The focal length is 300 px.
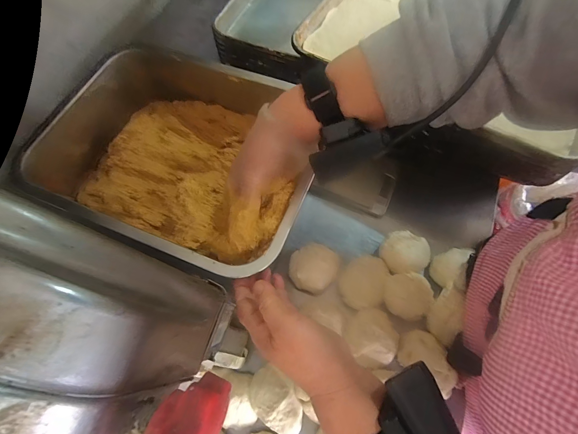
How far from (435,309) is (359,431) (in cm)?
21.7

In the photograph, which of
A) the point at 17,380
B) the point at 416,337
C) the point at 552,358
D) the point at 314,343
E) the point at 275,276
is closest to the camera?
the point at 17,380

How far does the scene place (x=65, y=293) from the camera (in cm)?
9.4

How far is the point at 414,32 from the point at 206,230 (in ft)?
0.915

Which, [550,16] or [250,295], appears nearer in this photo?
[550,16]

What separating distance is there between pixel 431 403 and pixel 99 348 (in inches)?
8.55

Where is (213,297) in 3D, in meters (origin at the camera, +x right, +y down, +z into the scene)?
(-0.046, 0.049, 0.183)

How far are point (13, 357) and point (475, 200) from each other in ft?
1.993

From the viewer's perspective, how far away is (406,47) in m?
0.217

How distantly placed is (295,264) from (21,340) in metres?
0.339

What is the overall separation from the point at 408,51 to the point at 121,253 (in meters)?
0.230

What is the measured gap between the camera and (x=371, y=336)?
0.373m

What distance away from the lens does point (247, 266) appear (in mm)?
303

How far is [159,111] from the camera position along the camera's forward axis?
477mm

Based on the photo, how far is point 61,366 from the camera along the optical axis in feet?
0.293

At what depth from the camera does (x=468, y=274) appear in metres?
0.400

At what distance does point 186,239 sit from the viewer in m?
0.350

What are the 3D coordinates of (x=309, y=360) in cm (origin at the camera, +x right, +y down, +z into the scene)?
(1.6, 11.3, 23.5)

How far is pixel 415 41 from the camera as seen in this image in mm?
213

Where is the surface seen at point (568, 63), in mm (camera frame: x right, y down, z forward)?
(180, -99, 192)

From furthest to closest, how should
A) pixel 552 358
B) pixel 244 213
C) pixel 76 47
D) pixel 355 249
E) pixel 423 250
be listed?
pixel 76 47, pixel 355 249, pixel 423 250, pixel 244 213, pixel 552 358

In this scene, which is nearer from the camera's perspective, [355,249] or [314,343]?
[314,343]

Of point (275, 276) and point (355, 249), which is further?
point (355, 249)
